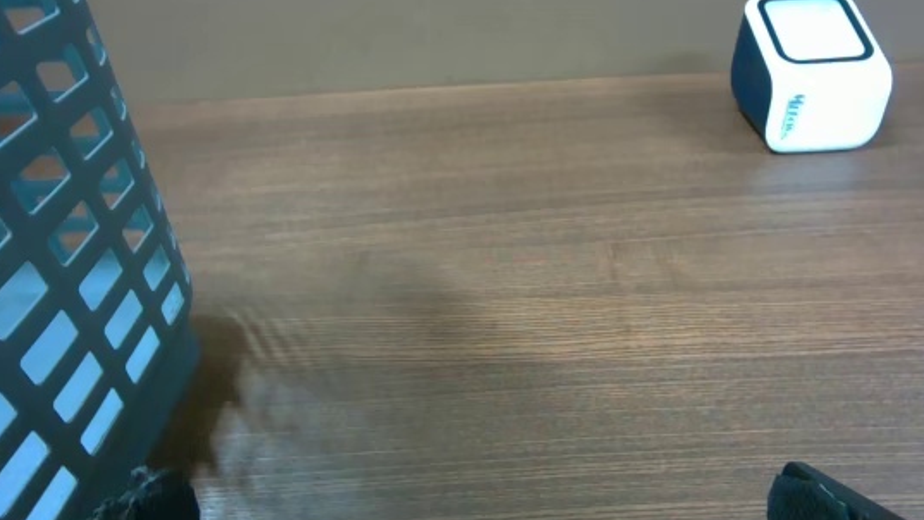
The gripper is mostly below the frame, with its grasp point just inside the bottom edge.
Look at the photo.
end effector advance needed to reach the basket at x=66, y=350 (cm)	10
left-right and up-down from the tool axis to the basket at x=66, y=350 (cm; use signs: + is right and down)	-16, 4
